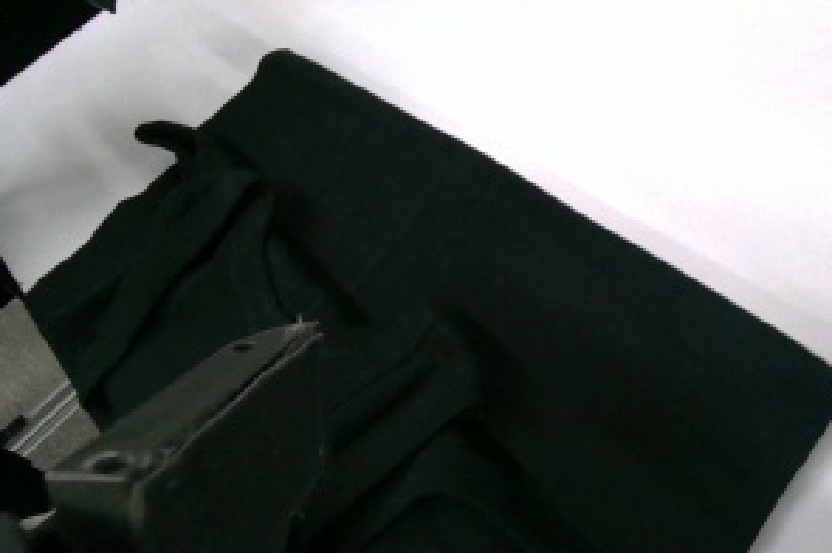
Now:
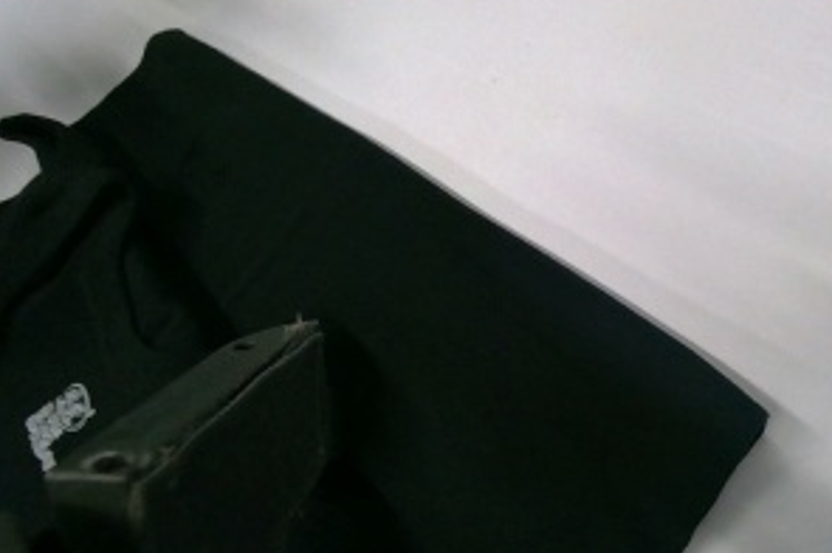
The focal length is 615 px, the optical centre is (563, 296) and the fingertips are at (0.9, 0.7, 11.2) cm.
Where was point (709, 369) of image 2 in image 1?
[794, 349]
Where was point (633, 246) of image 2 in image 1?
[719, 247]
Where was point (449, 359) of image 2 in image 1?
[565, 340]
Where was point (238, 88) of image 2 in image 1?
[349, 103]
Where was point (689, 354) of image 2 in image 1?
[776, 336]
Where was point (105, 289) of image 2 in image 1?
[252, 274]
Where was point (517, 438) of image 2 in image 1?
[630, 406]
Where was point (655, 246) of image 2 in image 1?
[738, 247]
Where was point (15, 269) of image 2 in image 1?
[170, 255]
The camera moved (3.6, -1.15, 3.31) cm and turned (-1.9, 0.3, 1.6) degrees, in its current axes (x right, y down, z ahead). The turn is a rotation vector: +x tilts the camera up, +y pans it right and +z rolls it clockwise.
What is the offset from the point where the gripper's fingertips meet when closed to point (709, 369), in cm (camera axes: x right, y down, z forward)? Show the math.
Same point in image 1: (794, 349)
Lens distortion: small
Corrected for the turn = (794, 349) rotated by (1.9, -0.3, -1.6) degrees = (791, 322)
Shift in x = 791 - 709 = 82 px
Pixels from centre = 791 - 563 = 228 px
Depth = (focal length * move right - pixels from centre * move ahead) / shift = (615 * 3.6 - 228 * 3.31) / 82 = (2214 - 754.68) / 82 = 1459.32 / 82 = 17.8 cm
Right of the camera = (x - centre x) * depth / focal length = (709 - 563) * 17.8 / 615 = 4.2 cm
Down from the camera = (y - centre y) * depth / focal length = (369 - 296) * 17.8 / 615 = 2.1 cm
From the fingertips = (right, down, depth) - fingertips = (4.2, 2.1, 17.8) - (0.9, 0.7, 11.2) = (3.3, 1.4, 6.6) cm
Is that point where the fingertips would close? no
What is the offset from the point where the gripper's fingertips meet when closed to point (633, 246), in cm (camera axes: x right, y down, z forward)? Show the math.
Same point in image 1: (719, 247)
Lens distortion: small
Corrected for the turn = (719, 247) rotated by (1.9, -0.3, -1.6) degrees = (714, 222)
Shift in x = 714 - 633 = 81 px
Pixels from centre = 714 - 563 = 151 px
Depth = (focal length * move right - pixels from centre * move ahead) / shift = (615 * 3.6 - 151 * 3.31) / 81 = (2214 - 499.81) / 81 = 1714.19 / 81 = 21.2 cm
Right of the camera = (x - centre x) * depth / focal length = (633 - 563) * 21.2 / 615 = 2.4 cm
Down from the camera = (y - centre y) * depth / focal length = (246 - 296) * 21.2 / 615 = -1.7 cm
From the fingertips = (right, down, depth) - fingertips = (2.4, -1.7, 21.2) - (0.9, 0.7, 11.2) = (1.5, -2.4, 10.0) cm
Is that point where the fingertips would close? no
